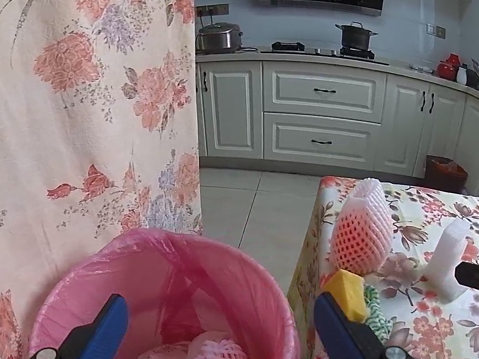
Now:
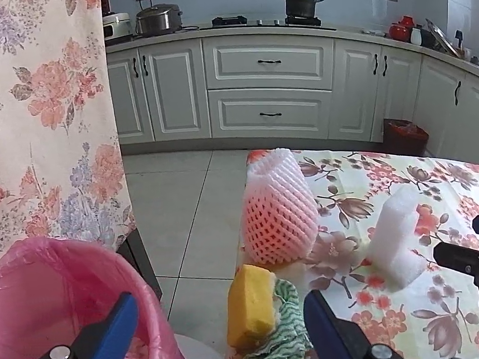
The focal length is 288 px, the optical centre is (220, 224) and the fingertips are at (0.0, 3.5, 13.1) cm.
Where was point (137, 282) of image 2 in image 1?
[265, 275]
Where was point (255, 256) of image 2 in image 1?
[340, 265]
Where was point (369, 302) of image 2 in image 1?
[426, 310]
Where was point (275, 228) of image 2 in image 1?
[364, 242]
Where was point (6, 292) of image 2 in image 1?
[107, 277]
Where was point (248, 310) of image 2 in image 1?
[348, 303]
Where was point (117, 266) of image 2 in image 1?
[241, 261]
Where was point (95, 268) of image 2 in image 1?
[208, 262]
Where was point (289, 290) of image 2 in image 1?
[372, 293]
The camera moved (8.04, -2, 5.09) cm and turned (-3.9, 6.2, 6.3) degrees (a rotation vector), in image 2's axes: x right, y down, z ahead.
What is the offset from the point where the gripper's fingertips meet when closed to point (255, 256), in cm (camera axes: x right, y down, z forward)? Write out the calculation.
In image 1: (340, 265)
Lens distortion: too large to triangulate
Depth by eye ≈ 30.5 cm
Right of the camera = (x - centre x) · depth / focal length = (255 - 220) · 30.5 / 288 = 3.7 cm
Down from the camera = (y - centre y) · depth / focal length = (256 - 224) · 30.5 / 288 = 3.4 cm
Offset = (right, down, depth) - fingertips = (3.7, 3.4, 30.5) - (0.0, 3.5, 13.1) = (3.7, -0.1, 17.4) cm
Between the fingers? no
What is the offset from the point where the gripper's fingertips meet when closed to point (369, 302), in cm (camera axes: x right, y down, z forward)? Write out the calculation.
In image 1: (426, 310)
Lens distortion: too large to triangulate
Depth by eye ≈ 25.9 cm
Right of the camera ≈ 15.2 cm
Down from the camera ≈ 8.0 cm
Offset = (right, down, depth) - fingertips = (15.2, 8.0, 25.9) - (0.0, 3.5, 13.1) = (15.2, 4.5, 12.8) cm
Between the fingers? no
